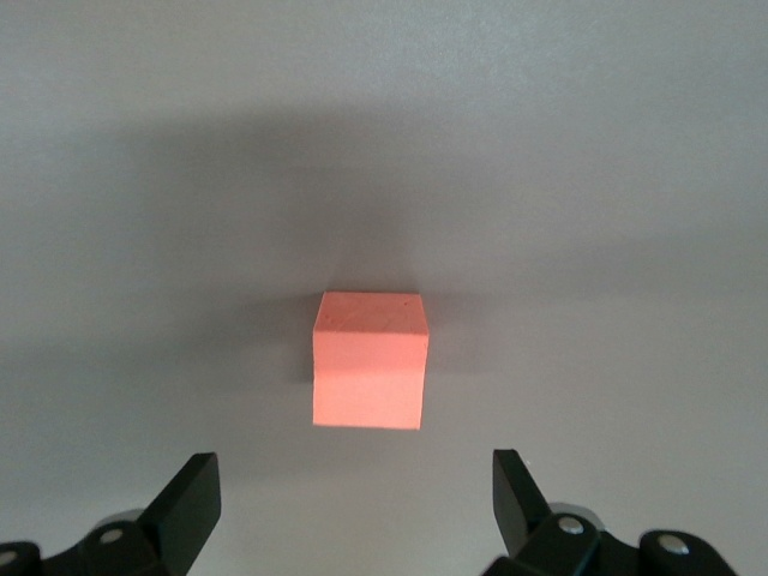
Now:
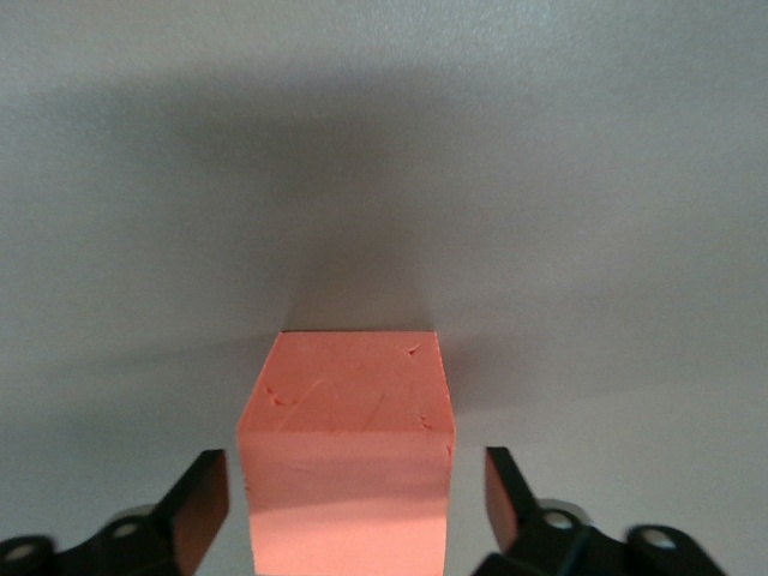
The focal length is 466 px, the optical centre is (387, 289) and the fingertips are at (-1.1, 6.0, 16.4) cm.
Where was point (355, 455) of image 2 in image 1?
[375, 346]
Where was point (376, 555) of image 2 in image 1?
[383, 408]
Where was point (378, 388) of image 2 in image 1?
[387, 317]
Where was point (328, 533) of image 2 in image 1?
[357, 393]
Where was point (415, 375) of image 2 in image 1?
[407, 312]
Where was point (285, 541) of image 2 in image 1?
[333, 399]
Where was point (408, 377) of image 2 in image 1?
[403, 313]
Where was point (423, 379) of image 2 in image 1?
[411, 314]
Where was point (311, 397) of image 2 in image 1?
[350, 319]
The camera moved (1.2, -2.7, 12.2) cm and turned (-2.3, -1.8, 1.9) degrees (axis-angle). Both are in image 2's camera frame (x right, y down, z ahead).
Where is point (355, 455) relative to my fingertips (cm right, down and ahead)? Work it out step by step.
Match in image 1: (375, 346)
Lens distortion: small
With the camera's turn undone = (375, 346) rotated by (2.3, 1.8, -1.9) degrees = (391, 327)
Shift in y = 327 - 455 = -128 px
Pixels from centre = 327 - 289 = 38 px
Depth = (focal length * move down - pixels from centre * move ahead) / shift = (466 * (-2.7) - 38 * 12.2) / (-128) = (-1258.2 - 463.6) / (-128) = -1721.8 / (-128) = 13.5 cm
Right of the camera = (x - centre x) * depth / focal length = (355 - 387) * 13.5 / 466 = -0.9 cm
Down from the camera = (y - centre y) * depth / focal length = (455 - 289) * 13.5 / 466 = 4.8 cm
Offset = (right, down, depth) - fingertips = (-0.9, 4.8, 13.5) - (-1.1, 6.0, 16.4) = (0.2, -1.2, -2.9) cm
Between the fingers? maybe
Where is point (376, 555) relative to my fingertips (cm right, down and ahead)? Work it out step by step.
Match in image 1: (383, 408)
Lens distortion: small
With the camera's turn undone = (383, 408) rotated by (2.3, 1.8, -1.9) degrees = (401, 388)
Shift in y = 388 - 555 = -167 px
Pixels from centre = 388 - 289 = 99 px
Depth = (focal length * move down - pixels from centre * move ahead) / shift = (466 * (-2.7) - 99 * 12.2) / (-167) = (-1258.2 - 1207.8) / (-167) = -2466 / (-167) = 14.8 cm
Right of the camera = (x - centre x) * depth / focal length = (376 - 387) * 14.8 / 466 = -0.3 cm
Down from the camera = (y - centre y) * depth / focal length = (555 - 289) * 14.8 / 466 = 8.4 cm
Offset = (right, down, depth) - fingertips = (-0.3, 8.4, 14.8) - (-1.1, 6.0, 16.4) = (0.8, 2.4, -1.6) cm
Between the fingers? no
